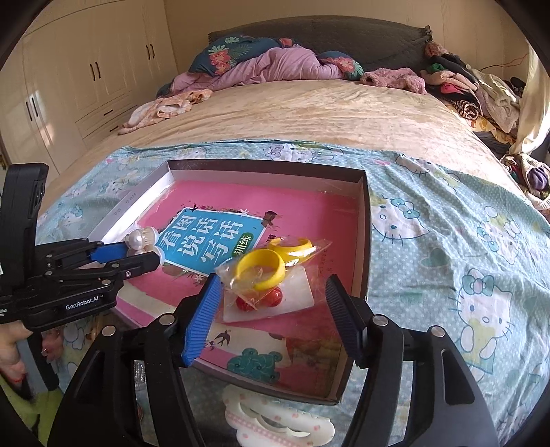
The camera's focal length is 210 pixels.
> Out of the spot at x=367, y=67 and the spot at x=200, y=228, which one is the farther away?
the spot at x=367, y=67
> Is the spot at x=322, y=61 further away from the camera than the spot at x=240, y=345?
yes
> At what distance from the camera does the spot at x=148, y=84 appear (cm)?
177.4 centimeters
